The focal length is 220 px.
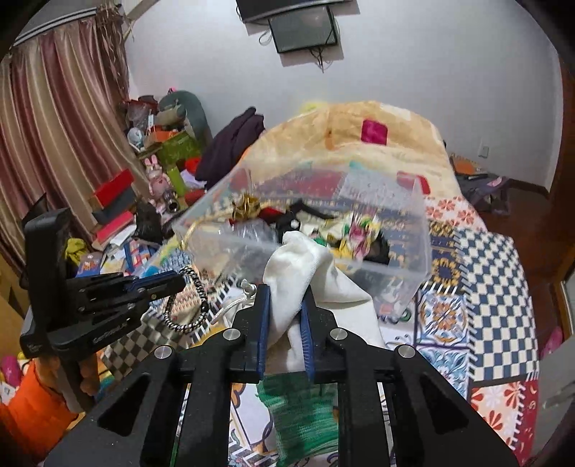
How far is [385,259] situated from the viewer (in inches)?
8.14

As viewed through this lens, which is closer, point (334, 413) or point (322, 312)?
point (322, 312)

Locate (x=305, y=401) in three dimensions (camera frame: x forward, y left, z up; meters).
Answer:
(0.127, -0.017, -0.117)

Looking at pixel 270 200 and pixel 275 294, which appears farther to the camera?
pixel 270 200

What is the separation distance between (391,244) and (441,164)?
493 millimetres

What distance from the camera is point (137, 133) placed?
60.13 inches

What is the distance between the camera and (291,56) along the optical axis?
110.8cm

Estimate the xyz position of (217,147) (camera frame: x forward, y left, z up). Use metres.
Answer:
(0.862, 0.271, 0.386)

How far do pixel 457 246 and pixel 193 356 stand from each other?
31.5 centimetres

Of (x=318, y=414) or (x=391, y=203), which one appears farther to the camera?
(x=391, y=203)

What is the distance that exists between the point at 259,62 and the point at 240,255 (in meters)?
1.583

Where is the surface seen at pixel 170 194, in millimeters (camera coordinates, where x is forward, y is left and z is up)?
(1031, 569, 228)

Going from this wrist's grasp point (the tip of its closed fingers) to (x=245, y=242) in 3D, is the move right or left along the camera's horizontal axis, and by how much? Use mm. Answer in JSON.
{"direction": "left", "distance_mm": 32}

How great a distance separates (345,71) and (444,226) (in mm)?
1355

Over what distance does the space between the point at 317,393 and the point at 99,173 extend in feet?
6.715

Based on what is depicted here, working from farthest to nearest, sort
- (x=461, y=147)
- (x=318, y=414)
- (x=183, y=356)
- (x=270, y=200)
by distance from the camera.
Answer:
(x=461, y=147) > (x=270, y=200) > (x=318, y=414) > (x=183, y=356)

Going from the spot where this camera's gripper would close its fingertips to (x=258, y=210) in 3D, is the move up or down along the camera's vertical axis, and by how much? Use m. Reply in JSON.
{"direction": "up", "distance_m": 0.067}

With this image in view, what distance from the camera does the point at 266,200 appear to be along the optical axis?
1.232 feet

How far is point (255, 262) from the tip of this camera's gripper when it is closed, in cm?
8.7

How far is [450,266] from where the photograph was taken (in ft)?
0.695

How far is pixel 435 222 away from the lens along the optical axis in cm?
26.4

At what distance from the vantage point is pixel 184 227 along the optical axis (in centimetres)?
22.8

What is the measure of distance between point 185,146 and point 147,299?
1703 millimetres

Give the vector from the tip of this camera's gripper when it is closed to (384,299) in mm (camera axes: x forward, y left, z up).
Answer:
(43, -88, -16)

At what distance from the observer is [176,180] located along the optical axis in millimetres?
1043

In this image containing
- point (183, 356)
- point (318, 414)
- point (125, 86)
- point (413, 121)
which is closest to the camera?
point (183, 356)

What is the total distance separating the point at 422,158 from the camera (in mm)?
534
